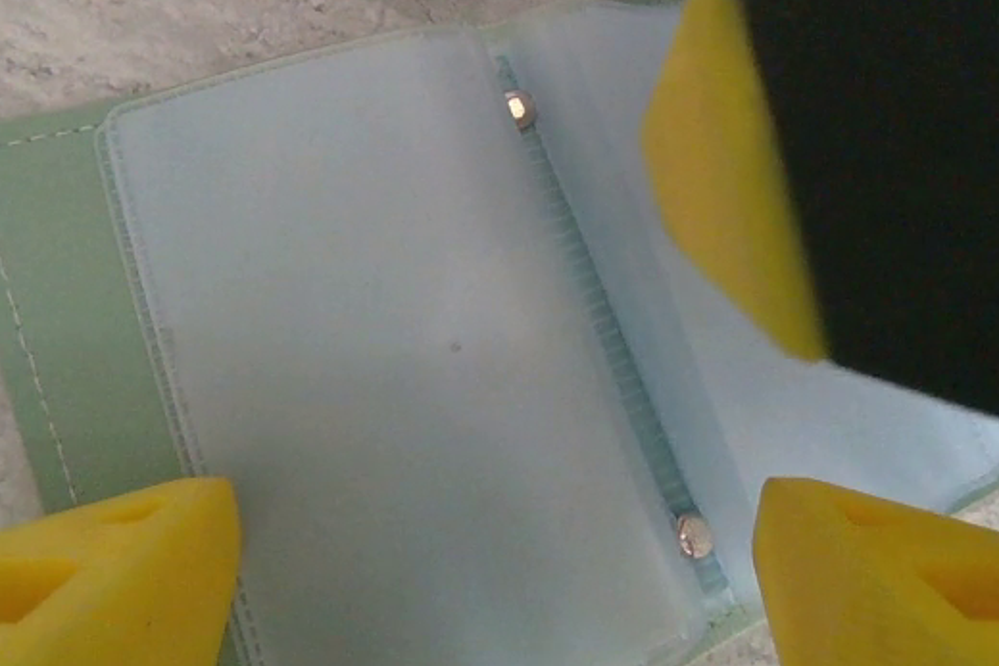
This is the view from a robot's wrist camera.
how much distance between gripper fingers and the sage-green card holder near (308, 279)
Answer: I'd put it at 4.4 cm.
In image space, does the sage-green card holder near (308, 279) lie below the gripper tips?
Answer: No.
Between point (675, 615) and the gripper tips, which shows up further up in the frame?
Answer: In the frame, the gripper tips appear further up.
